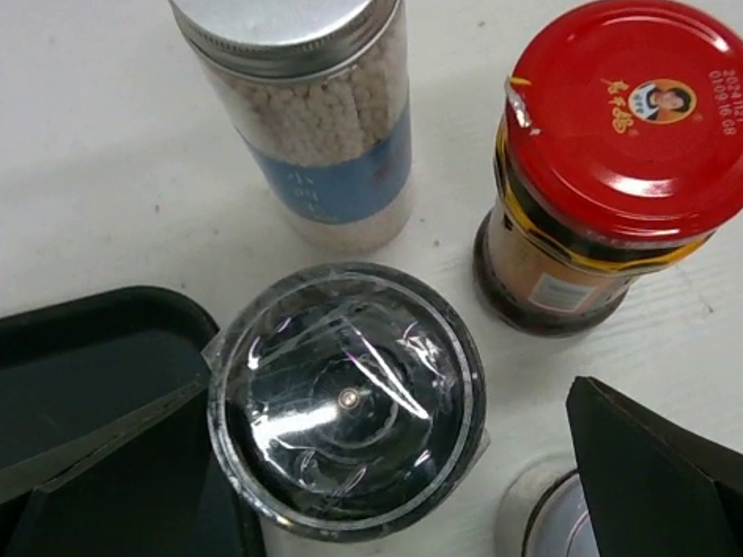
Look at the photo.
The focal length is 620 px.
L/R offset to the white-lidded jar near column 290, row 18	left: 2.2 centimetres
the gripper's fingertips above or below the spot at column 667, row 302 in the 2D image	below
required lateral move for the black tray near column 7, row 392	left
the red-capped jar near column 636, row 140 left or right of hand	right
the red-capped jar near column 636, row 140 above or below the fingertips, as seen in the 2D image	above
